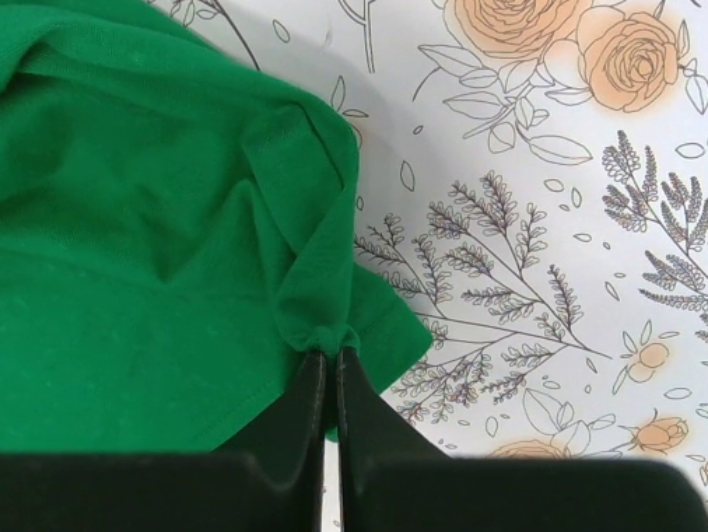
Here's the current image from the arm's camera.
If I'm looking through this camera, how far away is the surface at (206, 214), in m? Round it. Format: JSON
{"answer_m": 0.18}

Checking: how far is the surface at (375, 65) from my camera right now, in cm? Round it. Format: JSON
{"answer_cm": 17}

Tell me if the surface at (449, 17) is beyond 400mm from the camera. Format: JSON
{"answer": false}

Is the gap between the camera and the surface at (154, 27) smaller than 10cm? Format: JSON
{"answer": false}

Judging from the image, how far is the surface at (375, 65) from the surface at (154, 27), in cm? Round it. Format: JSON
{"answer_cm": 6}

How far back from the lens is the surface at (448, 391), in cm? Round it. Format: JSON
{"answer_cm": 21}

